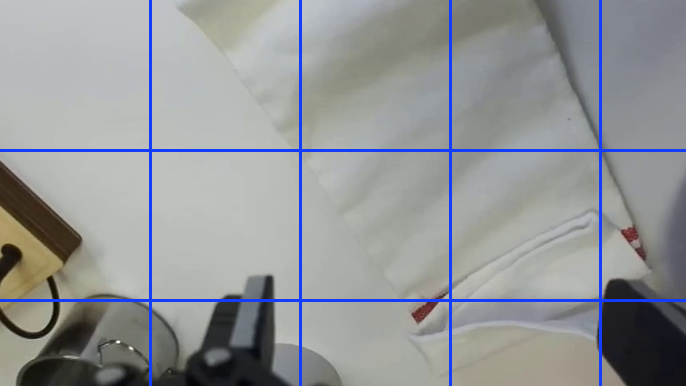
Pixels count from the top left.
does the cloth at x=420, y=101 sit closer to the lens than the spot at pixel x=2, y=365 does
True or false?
True.
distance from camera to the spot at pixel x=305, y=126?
338 millimetres or so.
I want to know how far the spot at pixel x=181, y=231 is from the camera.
I'd say 395 millimetres.
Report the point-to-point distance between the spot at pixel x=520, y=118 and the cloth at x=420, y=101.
About 53 millimetres.
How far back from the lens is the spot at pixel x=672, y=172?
Roughly 333 millimetres from the viewpoint.
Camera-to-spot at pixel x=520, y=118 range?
320 millimetres from the camera.
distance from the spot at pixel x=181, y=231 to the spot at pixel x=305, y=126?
Straight line: 121 millimetres.
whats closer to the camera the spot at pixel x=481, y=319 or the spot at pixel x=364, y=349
The spot at pixel x=481, y=319, by the look of it.
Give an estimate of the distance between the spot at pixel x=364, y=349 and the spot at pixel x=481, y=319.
approx 97 millimetres
